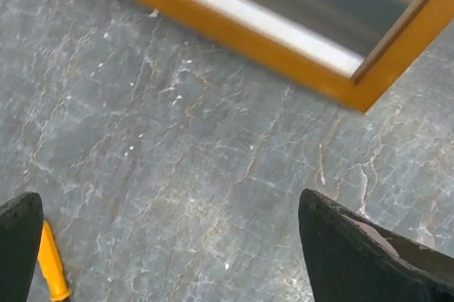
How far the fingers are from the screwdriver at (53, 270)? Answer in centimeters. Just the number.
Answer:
28.2
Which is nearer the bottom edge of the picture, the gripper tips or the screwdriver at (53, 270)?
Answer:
the screwdriver at (53, 270)
